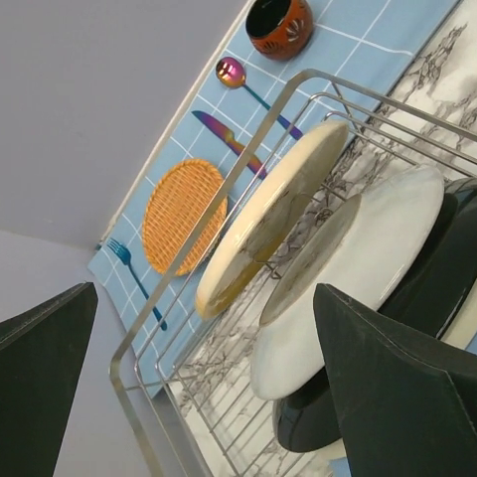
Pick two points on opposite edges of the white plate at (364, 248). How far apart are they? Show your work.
Real span ≈ 18.7 cm
Opposite edges: (251, 382), (435, 167)
Span in pixels = √((435 - 251)² + (382 - 167)²) = 283 px
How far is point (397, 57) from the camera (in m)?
0.416
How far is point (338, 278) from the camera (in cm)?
22.9
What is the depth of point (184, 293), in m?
0.565
